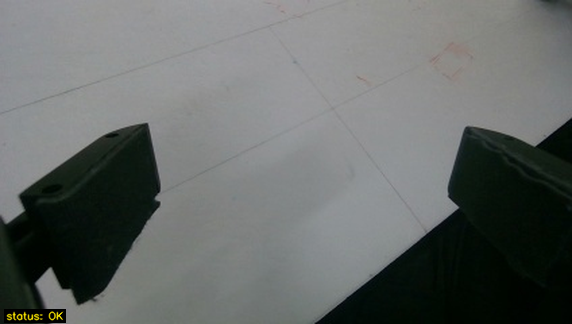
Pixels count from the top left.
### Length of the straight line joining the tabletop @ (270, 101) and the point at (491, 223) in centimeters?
It comes to 16.4 centimetres.

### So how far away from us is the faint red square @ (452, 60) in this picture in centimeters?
The camera is 26.6 centimetres from the faint red square @ (452, 60).

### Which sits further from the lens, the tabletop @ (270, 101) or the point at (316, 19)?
The point at (316, 19) is further away.

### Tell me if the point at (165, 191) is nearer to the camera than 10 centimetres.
no

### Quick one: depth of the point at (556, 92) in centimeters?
27.2 centimetres or so.

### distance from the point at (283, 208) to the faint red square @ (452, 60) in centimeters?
approx 21.3 centimetres

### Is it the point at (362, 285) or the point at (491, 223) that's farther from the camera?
The point at (362, 285), by depth.

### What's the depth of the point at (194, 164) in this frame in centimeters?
Around 18.5 centimetres.

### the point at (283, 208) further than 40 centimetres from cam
no

